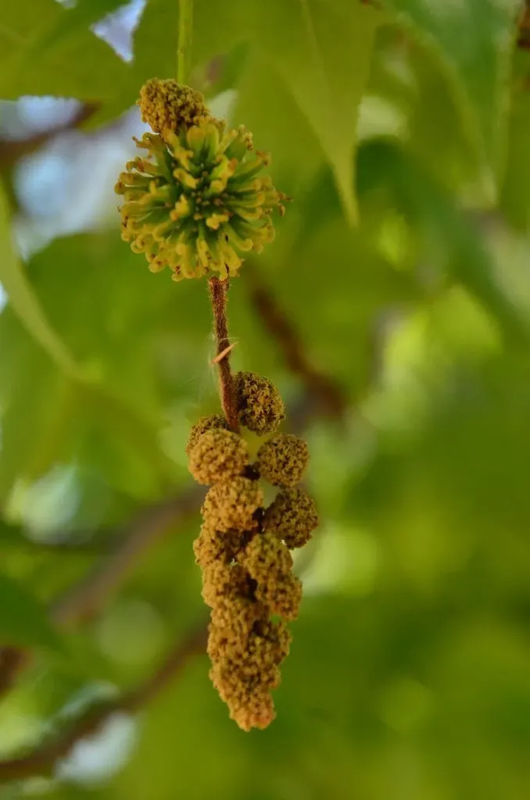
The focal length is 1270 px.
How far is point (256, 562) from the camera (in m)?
0.114
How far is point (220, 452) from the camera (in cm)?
11.5
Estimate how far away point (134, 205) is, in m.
0.117
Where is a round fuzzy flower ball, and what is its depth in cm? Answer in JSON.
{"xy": [198, 200], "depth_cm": 11.9}
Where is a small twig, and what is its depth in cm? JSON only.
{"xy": [224, 350], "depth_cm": 11.5}
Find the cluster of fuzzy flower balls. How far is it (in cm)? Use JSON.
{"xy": [249, 547], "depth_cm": 11.5}
